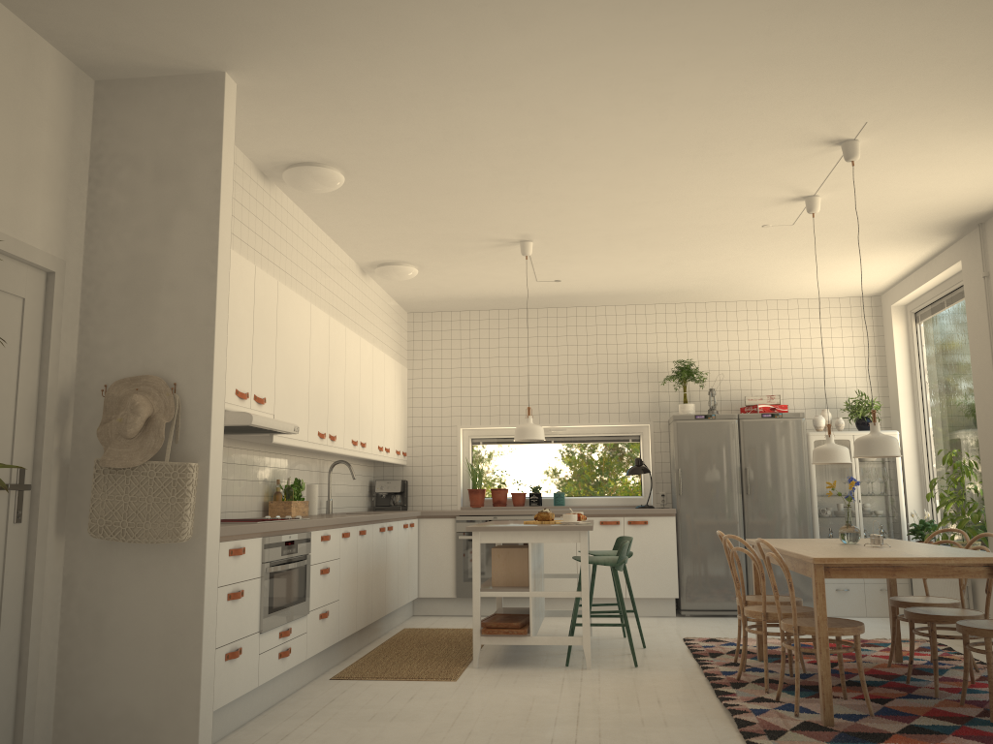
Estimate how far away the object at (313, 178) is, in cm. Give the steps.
Edge pixels: (282, 173), (344, 182)
Actual size ≈ 35.8 cm
Apparent size = √((344 − 282)² + (182 − 173)²) = 63 px
Focal length ≈ 860 px
Depth = focal length × actual size ÷ apparent size = 860 × 35.8 ÷ 63 = 488.7 cm
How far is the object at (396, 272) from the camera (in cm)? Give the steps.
Edge pixels: (374, 271), (418, 272)
Actual size ≈ 36.1 cm
Apparent size = √((418 − 374)² + (272 − 271)²) = 44 px
Depth = focal length × actual size ÷ apparent size = 860 × 36.1 ÷ 44 = 705.6 cm
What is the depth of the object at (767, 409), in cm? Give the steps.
Edge pixels: (740, 409), (788, 409)
Actual size ≈ 44.0 cm
Apparent size = 788 − 740 = 48 px
Depth = focal length × actual size ÷ apparent size = 860 × 44.0 ÷ 48 = 788.3 cm
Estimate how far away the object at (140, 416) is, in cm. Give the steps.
Edge pixels: (136, 375), (136, 466)
Actual size ≈ 36.7 cm
Apparent size = 466 − 375 = 91 px
Depth = focal length × actual size ÷ apparent size = 860 × 36.7 ÷ 91 = 346.8 cm
